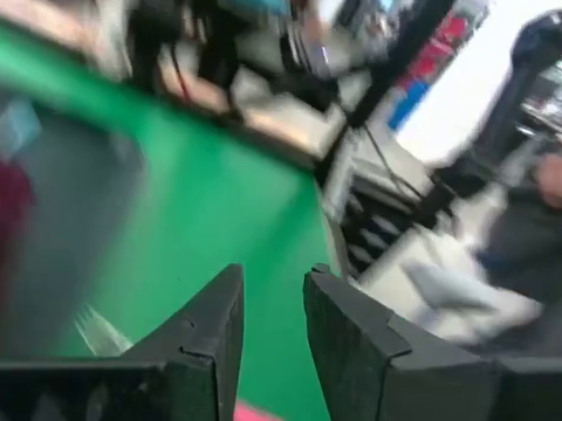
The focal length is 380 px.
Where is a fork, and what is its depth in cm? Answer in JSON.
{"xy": [104, 339], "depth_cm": 28.8}
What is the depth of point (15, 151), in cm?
39.8
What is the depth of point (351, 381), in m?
0.072
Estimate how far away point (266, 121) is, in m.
0.739
